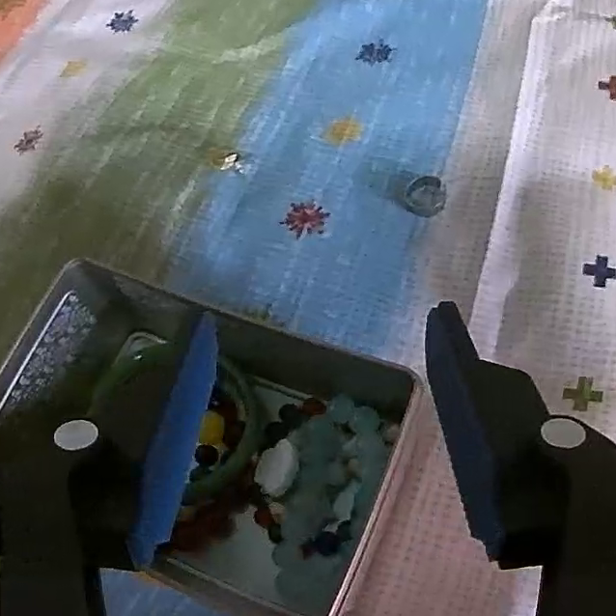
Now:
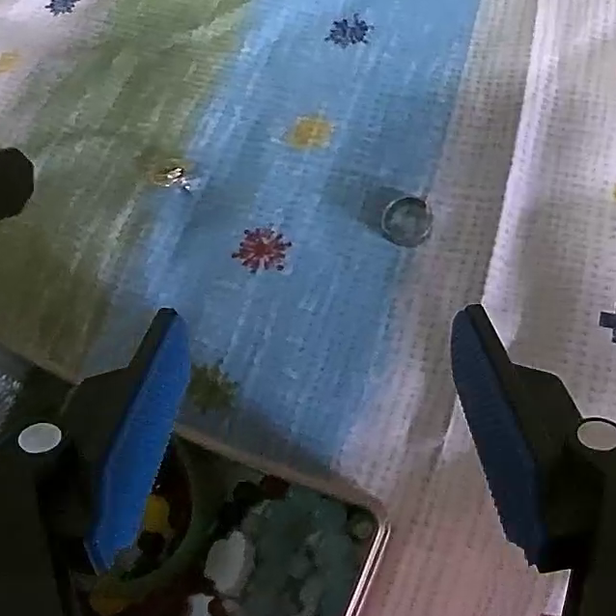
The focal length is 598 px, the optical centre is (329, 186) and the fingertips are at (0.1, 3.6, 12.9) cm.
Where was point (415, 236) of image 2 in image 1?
[431, 207]
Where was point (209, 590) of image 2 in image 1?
[256, 497]
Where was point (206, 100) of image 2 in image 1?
[254, 106]
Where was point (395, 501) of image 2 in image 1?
[419, 415]
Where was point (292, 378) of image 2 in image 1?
[331, 318]
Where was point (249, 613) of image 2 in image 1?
[293, 513]
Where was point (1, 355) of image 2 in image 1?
[88, 284]
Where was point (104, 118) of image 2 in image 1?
[165, 116]
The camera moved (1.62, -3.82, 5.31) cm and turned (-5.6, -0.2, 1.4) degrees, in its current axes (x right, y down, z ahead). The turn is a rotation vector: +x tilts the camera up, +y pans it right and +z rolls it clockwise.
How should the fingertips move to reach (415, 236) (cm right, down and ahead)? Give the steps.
Same point in image 1: (431, 207)
Lens distortion: small
Corrected for the turn = (431, 207) rotated by (5.6, 0.2, -1.4) degrees = (433, 146)
Shift in y = 146 - 236 = -90 px
Pixels from centre = 146 - 186 = -40 px
Depth = (focal length · move down - pixels from centre · move ahead) / shift = (598 · (-3.82) - (-40) · 5.31) / (-90) = (-2284.36 - (-212.4)) / (-90) = -2071.96 / (-90) = 23.0 cm
Right of the camera = (x - centre x) · depth / focal length = (415 - 329) · 23.0 / 598 = 3.3 cm
Down from the camera = (y - centre y) · depth / focal length = (236 - 186) · 23.0 / 598 = 1.9 cm
From the fingertips = (right, down, depth) - fingertips = (3.3, 1.9, 23.0) - (0.1, 3.6, 12.9) = (3.2, -1.7, 10.1) cm
Would the fingertips close on that exact spot? no
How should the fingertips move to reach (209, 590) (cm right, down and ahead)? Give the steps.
Same point in image 1: (256, 497)
Lens distortion: too large to triangulate
Estimated depth ≈ 17.1 cm
Right of the camera ≈ -4.2 cm
Down from the camera ≈ 14.1 cm
From the fingertips = (right, down, depth) - fingertips = (-4.2, 14.1, 17.1) - (0.1, 3.6, 12.9) = (-4.3, 10.5, 4.2) cm
Would the fingertips close on that exact spot? no
